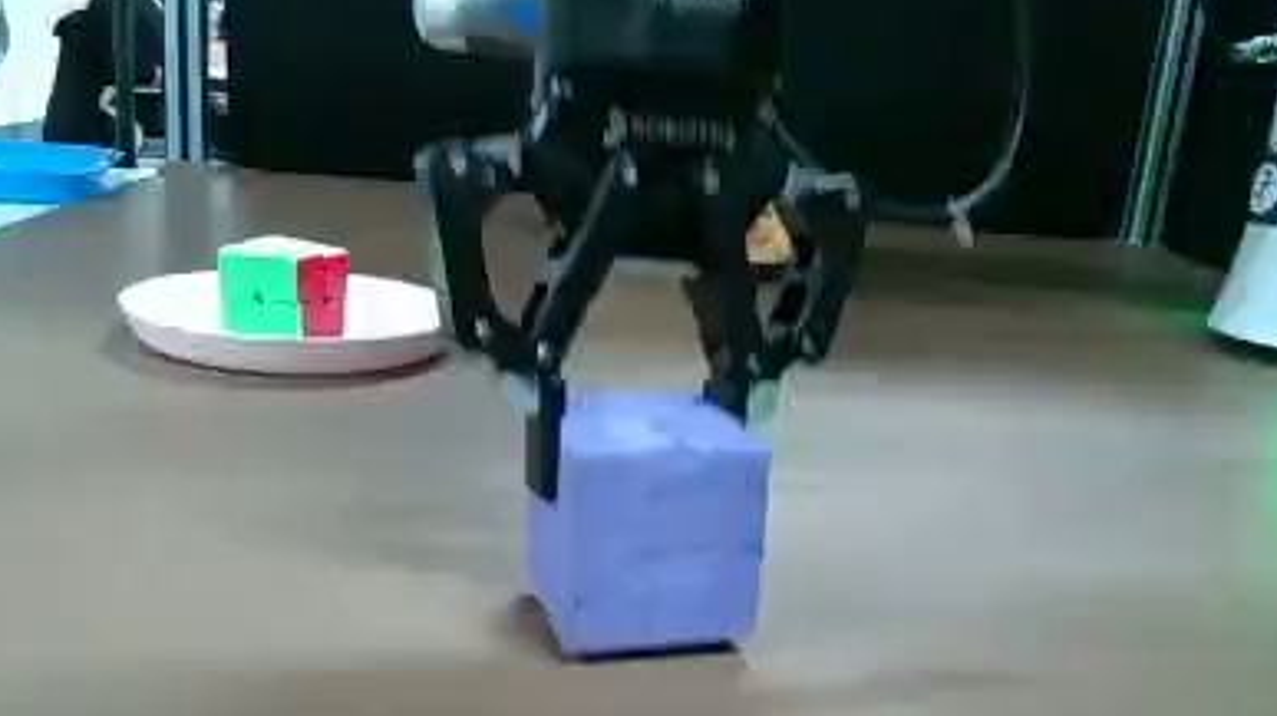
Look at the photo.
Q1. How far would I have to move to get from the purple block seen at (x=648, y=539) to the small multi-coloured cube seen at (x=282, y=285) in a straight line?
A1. 38.0 centimeters.

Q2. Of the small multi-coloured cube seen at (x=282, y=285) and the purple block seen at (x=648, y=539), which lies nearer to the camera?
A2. The purple block.

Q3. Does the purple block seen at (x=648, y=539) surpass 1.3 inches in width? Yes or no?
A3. Yes.

